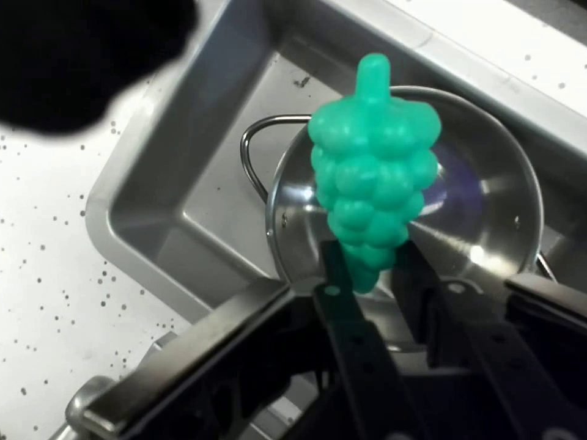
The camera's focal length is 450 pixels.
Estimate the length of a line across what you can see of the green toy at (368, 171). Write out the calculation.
Physical size ≈ 4.8 cm
Edges: (311, 120), (417, 215)
Size in the image = √((417 - 311)² + (215 - 120)²) = 142 px
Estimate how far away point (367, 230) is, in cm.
15.1
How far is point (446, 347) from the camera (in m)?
0.099
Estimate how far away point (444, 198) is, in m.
0.216
